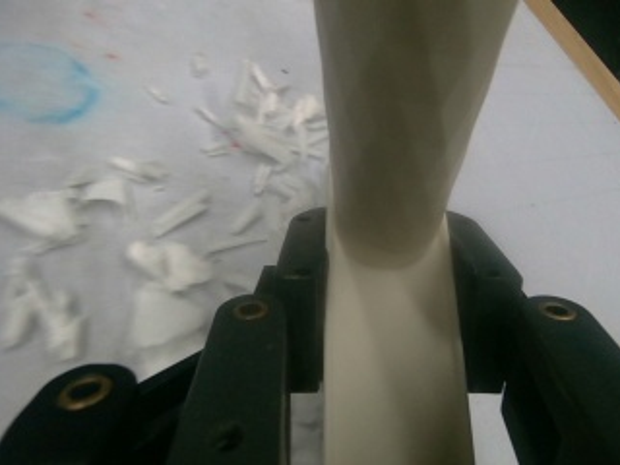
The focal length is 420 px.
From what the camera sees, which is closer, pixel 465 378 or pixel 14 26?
pixel 465 378

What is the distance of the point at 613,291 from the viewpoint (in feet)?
0.72

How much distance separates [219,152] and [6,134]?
0.258ft

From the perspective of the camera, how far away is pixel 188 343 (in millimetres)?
146

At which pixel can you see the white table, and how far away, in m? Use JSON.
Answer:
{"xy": [566, 194], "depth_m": 0.251}

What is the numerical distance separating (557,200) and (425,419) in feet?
0.74

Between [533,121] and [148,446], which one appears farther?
[533,121]

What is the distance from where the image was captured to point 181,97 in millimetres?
203

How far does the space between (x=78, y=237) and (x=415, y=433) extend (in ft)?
0.45

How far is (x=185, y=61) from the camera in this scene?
216 millimetres

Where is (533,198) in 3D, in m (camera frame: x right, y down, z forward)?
(0.133, -0.020, 0.239)

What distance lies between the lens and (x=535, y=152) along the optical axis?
0.26 meters

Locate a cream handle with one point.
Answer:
[398,175]

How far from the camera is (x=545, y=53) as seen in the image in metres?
0.34

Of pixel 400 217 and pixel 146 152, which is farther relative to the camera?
pixel 146 152

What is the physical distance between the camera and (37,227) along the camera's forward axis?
154mm

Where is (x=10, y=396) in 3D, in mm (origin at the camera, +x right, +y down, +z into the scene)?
(-86, 47, 128)

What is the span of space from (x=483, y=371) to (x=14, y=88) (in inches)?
8.01

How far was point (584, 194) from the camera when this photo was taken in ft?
0.84
